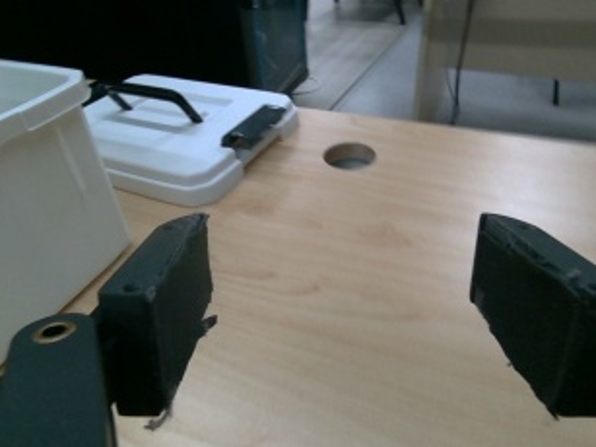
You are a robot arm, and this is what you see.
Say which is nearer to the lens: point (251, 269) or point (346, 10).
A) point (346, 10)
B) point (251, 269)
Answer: B)
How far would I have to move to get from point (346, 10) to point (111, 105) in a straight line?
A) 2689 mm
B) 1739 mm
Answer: A)
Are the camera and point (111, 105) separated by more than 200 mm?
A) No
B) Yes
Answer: B)
